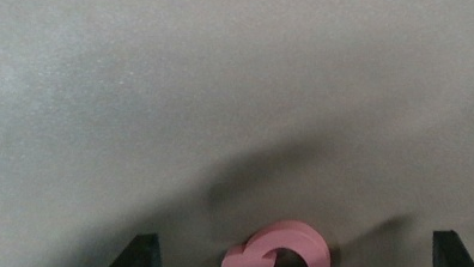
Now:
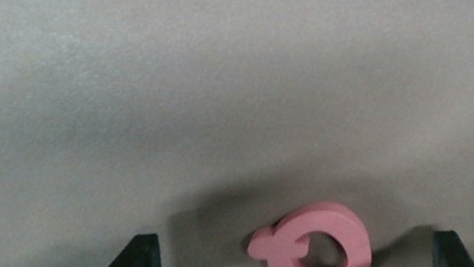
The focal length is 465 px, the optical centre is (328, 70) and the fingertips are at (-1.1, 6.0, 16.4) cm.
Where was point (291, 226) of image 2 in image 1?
[258, 244]
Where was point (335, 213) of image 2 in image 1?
[298, 232]
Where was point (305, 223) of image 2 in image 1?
[271, 241]
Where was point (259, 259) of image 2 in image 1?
out of view
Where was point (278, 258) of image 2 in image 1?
out of view
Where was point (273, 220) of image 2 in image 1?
[243, 239]
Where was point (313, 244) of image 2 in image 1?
[279, 258]
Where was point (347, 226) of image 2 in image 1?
[309, 244]
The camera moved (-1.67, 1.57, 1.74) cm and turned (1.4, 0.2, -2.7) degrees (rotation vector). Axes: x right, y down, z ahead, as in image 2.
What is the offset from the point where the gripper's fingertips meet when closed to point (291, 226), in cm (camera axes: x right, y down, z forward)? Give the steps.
Match in image 1: (258, 244)
Lens distortion: small
With the camera's turn undone = (258, 244) rotated by (-1.4, -0.2, 2.7) degrees = (247, 254)
Disparity in x = 247 - 291 = -44 px
Pixels from centre = 247 - 328 = -81 px
Depth = (focal length * move right - pixels from centre * move ahead) / disparity = (465 * (-1.67) - (-81) * 1.74) / (-44) = (-776.55 - (-140.94)) / (-44) = -635.61 / (-44) = 14.4 cm
Right of the camera = (x - centre x) * depth / focal length = (291 - 328) * 14.4 / 465 = -1.1 cm
Down from the camera = (y - centre y) * depth / focal length = (226 - 70) * 14.4 / 465 = 4.8 cm
From the fingertips = (right, down, depth) - fingertips = (-1.1, 4.8, 14.4) - (-1.1, 6.0, 16.4) = (0.0, -1.2, -2.0) cm
If I closed now, would that point be between the fingertips? maybe
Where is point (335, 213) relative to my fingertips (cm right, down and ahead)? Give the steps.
Match in image 1: (298, 232)
Lens distortion: small
With the camera's turn undone = (298, 232) rotated by (-1.4, -0.2, 2.7) degrees = (288, 243)
Disparity in x = 288 - 335 = -47 px
Pixels from centre = 288 - 328 = -40 px
Depth = (focal length * move right - pixels from centre * move ahead) / disparity = (465 * (-1.67) - (-40) * 1.74) / (-47) = (-776.55 - (-69.6)) / (-47) = -706.95 / (-47) = 15.0 cm
Right of the camera = (x - centre x) * depth / focal length = (335 - 328) * 15.0 / 465 = 0.2 cm
Down from the camera = (y - centre y) * depth / focal length = (213 - 70) * 15.0 / 465 = 4.6 cm
From the fingertips = (right, down, depth) - fingertips = (0.2, 4.6, 15.0) - (-1.1, 6.0, 16.4) = (1.3, -1.4, -1.4) cm
If I closed now, would that point be between the fingertips? maybe
